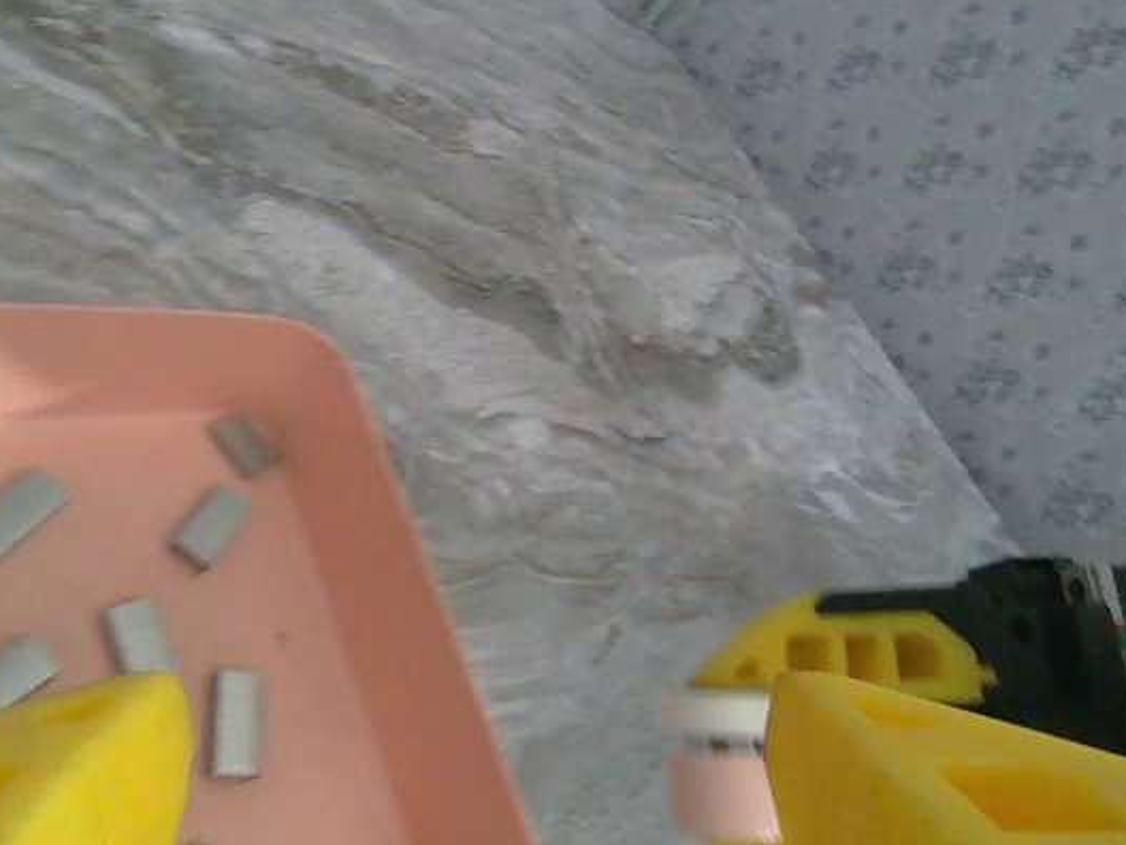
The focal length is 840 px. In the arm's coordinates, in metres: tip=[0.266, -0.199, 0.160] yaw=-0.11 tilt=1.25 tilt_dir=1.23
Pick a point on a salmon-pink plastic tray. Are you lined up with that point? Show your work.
Salmon-pink plastic tray: pixel (382, 809)
Spot straight below the gripper: below the image
Error right in the image ≈ 0.066 m
Error up in the image ≈ 0.034 m
Image right, in the arm's axes = (cos(yaw), sin(yaw)) = (cos(-0.11), sin(-0.11)) = (0.994, -0.110)
Image up, in the arm's axes = (-sin(yaw), cos(yaw)) = (0.110, 0.994)
Move = error right · image right + error up · image up = 0.066 · (0.994, -0.110) + 0.034 · (0.110, 0.994) = (0.069, 0.027) m
Goal = tip + move = (0.266, -0.199) + (0.069, 0.027) = (0.335, -0.172) m
Distance to move = √(0.069² + 0.027²) = 0.074 m
Lined up (within 0.02 m)? 0.074 ≥ 0.02, so no
